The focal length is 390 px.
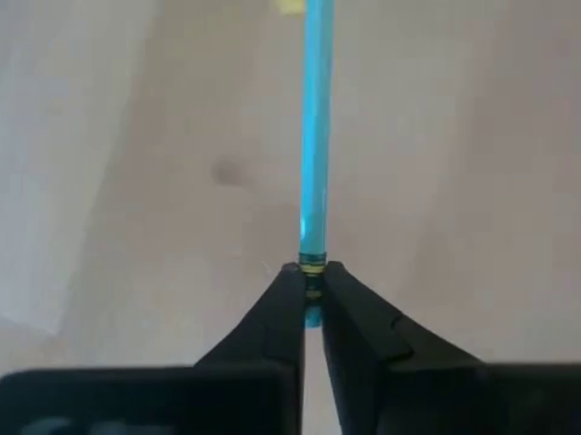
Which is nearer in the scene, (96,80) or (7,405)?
(7,405)

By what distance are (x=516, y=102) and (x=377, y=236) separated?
0.077 metres

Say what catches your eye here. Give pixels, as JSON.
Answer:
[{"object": "pencil", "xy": [316, 134]}]

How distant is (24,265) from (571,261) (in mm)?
237

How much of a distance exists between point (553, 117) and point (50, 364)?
0.243 meters

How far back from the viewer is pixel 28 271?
0.172 m

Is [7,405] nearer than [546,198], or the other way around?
[7,405]

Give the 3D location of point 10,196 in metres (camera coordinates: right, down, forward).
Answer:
(-0.126, -0.010, 0.169)

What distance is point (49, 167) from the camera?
0.167 meters

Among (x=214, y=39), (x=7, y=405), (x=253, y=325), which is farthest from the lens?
(x=214, y=39)

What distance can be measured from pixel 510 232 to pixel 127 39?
179 mm

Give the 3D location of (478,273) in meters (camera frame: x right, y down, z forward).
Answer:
(0.078, 0.023, 0.163)

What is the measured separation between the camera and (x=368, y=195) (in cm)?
16.2

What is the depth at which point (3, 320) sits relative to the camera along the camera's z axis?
0.175 metres

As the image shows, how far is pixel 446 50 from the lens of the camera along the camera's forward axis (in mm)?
155

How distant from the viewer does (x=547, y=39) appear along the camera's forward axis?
0.152 meters

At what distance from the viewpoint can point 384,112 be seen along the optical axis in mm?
159

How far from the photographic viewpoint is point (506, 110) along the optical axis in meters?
0.157
